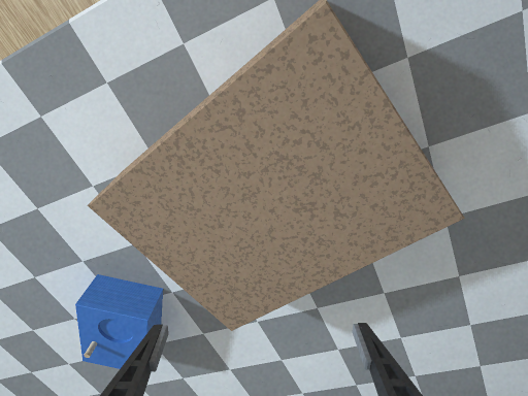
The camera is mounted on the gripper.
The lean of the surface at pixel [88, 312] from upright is 88°.
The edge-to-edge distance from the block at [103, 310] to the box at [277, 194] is 64 millimetres.
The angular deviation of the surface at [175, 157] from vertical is 90°.
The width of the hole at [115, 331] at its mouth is 30 millimetres.
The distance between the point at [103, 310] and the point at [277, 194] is 186 millimetres.
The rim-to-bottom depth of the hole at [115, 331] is 3 millimetres.
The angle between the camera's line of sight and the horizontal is 59°.
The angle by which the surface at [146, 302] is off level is 90°.
